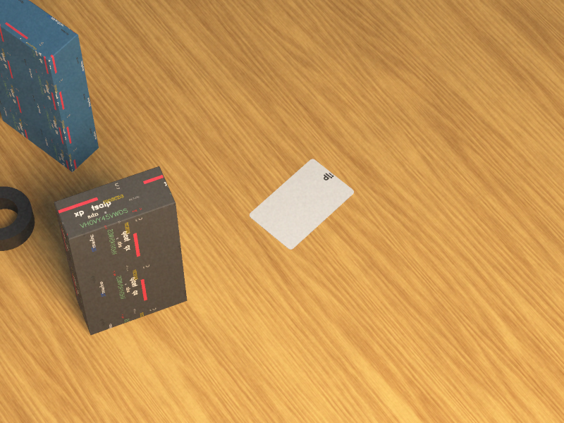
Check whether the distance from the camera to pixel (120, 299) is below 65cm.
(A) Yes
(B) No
(B)

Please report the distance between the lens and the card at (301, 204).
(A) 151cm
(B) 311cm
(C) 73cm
(A)

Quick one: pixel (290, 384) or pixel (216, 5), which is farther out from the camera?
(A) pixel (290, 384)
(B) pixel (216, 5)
(B)

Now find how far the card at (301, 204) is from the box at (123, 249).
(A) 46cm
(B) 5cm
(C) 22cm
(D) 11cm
(C)

